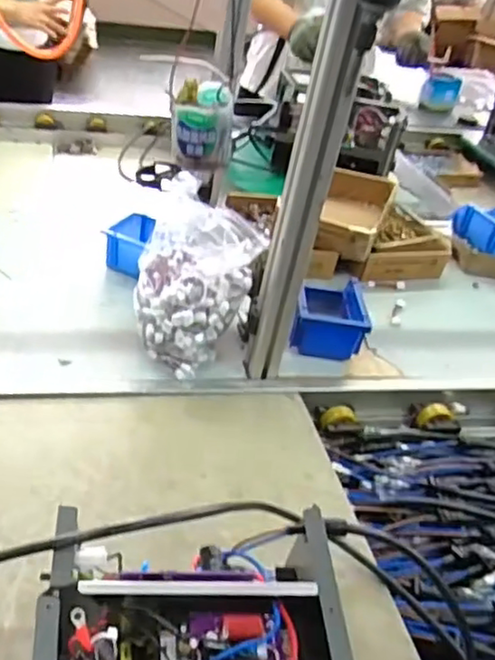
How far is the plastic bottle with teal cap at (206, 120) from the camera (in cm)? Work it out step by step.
Edges: (205, 81), (206, 170)
True size: about 9.2 cm
Apparent size = sqrt((206 - 205)^2 + (170 - 81)^2) = 89 px
Focal length: about 630 px
Distance = focal length * true size / apparent size = 630 * 9.2 / 89 = 65.1 cm
